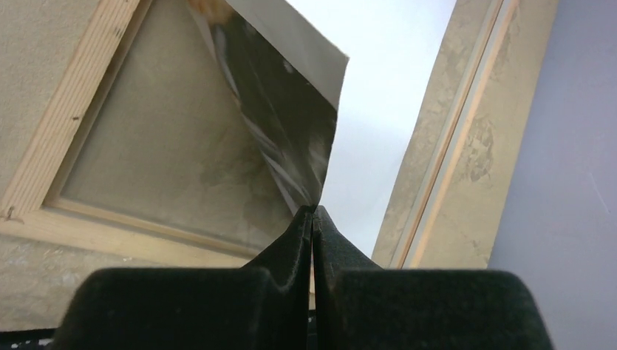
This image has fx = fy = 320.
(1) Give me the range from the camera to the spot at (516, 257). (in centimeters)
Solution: Roughly 47.7 centimeters.
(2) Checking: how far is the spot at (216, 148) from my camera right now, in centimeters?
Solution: Roughly 22.2 centimeters.
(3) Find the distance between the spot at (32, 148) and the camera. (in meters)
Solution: Roughly 0.155 meters.
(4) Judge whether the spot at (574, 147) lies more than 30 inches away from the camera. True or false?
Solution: False.
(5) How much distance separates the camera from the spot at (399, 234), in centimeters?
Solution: Roughly 34.6 centimeters.
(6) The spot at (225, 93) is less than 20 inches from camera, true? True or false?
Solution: True.
